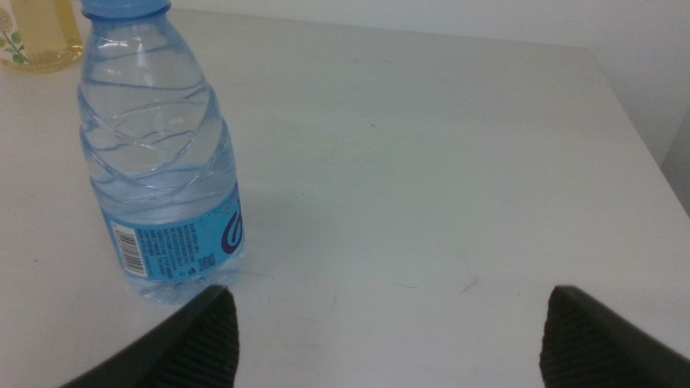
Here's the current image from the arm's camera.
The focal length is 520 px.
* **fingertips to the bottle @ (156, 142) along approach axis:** 10.9 centimeters
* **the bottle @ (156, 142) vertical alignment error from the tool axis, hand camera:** 1.0 centimeters up
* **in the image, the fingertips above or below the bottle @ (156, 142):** Below
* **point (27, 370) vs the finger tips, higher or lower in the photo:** Lower
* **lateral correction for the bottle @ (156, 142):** Left
